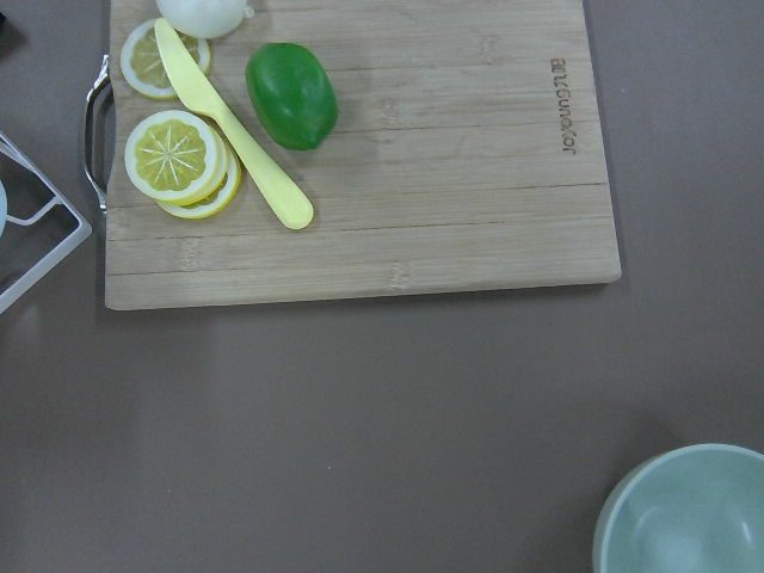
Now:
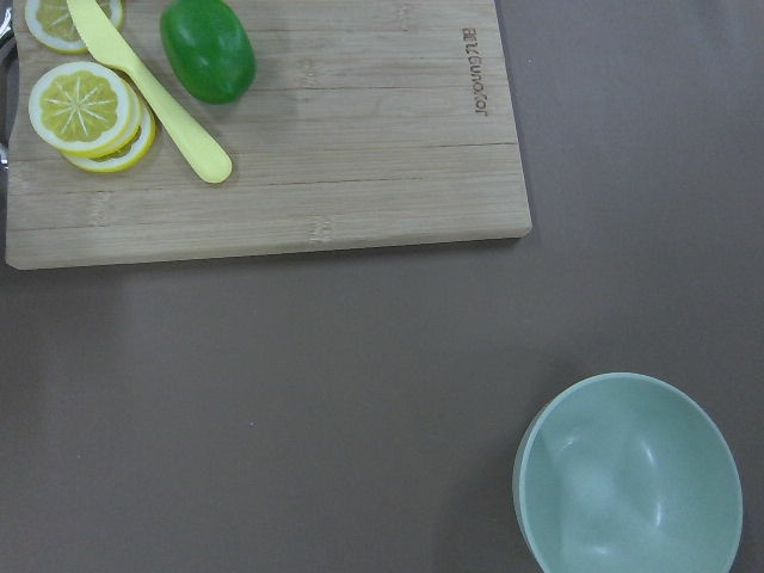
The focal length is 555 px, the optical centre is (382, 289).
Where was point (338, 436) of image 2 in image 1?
[412, 484]
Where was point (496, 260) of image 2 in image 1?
[580, 307]
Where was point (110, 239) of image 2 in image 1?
[197, 284]
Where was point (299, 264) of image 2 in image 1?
[376, 308]
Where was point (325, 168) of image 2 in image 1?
[405, 212]
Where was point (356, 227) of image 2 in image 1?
[435, 273]
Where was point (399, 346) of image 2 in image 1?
[476, 395]
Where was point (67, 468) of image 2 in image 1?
[156, 502]
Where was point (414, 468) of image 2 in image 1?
[489, 522]
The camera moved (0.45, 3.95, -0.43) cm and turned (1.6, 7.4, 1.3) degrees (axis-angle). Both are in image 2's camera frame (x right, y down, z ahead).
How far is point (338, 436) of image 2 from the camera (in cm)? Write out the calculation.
In image 1: (412, 484)
Lens distortion: small
Without the rotation = (412, 484) rotated by (-1.6, -7.4, -1.3) degrees = (345, 502)
Disparity in y = 502 - 436 = 66 px
Pixels from centre = 502 - 289 = 213 px
Depth = (focal length × move down - pixels from centre × move ahead) / disparity = (555 × 3.95 - 213 × (-0.43)) / 66 = (2192.25 - (-91.59)) / 66 = 2283.84 / 66 = 34.6 cm
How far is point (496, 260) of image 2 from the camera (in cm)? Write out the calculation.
In image 1: (580, 307)
Lens distortion: small
Without the rotation = (580, 307) rotated by (-1.6, -7.4, -1.3) degrees = (503, 318)
Disparity in y = 318 - 260 = 58 px
Pixels from centre = 318 - 289 = 29 px
Depth = (focal length × move down - pixels from centre × move ahead) / disparity = (555 × 3.95 - 29 × (-0.43)) / 58 = (2192.25 - (-12.47)) / 58 = 2204.72 / 58 = 38.0 cm
